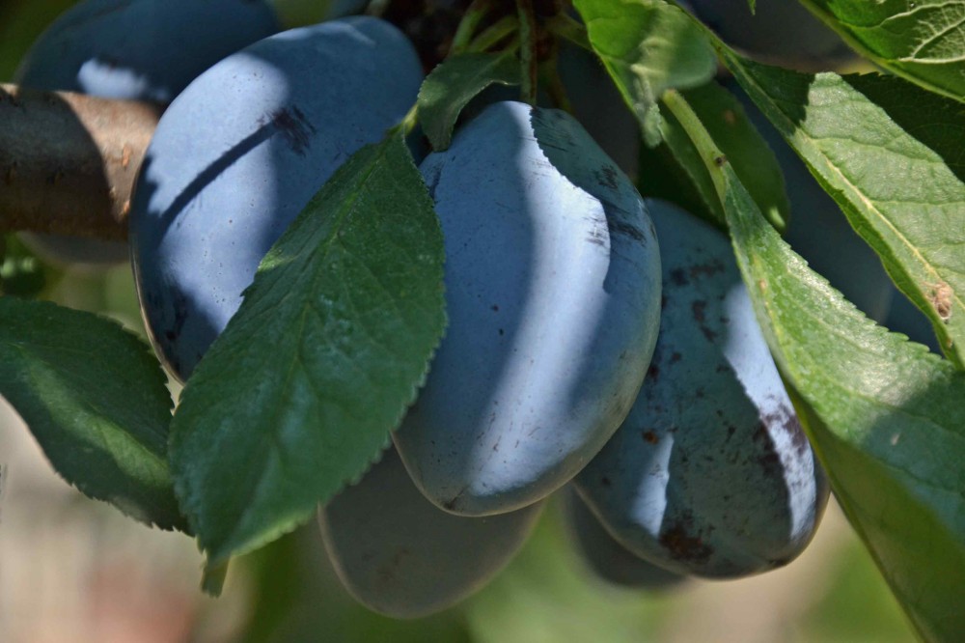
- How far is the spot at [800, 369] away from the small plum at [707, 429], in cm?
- 2.7 cm
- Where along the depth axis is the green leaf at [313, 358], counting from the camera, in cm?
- 16.4 cm
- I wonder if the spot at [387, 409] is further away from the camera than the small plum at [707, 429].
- Nope
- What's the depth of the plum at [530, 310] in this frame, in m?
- 0.174 m
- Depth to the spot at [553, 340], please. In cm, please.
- 17.4 cm
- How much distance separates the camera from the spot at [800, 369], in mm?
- 174 mm
